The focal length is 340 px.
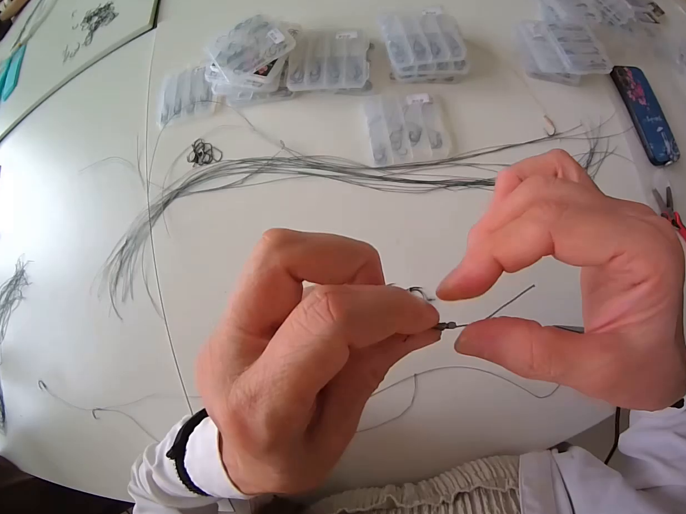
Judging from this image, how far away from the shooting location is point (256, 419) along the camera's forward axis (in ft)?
0.263

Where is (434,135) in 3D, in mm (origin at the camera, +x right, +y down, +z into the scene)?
(79, -108, 281)

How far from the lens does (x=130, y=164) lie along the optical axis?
1.047 ft

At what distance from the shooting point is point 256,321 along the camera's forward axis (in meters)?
0.090

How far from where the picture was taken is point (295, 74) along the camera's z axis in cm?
27.4

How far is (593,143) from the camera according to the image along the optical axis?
10.63 inches

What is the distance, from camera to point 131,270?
0.301m

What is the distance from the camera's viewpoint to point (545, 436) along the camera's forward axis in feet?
0.837

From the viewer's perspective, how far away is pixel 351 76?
0.888 ft

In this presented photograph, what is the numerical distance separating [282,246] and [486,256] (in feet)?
0.190

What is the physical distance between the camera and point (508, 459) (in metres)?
0.221

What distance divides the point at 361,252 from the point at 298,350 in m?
0.034

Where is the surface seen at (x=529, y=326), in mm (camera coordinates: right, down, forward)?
(56, 21, 91)

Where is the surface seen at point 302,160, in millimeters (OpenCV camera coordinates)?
(-36, -83, 289)
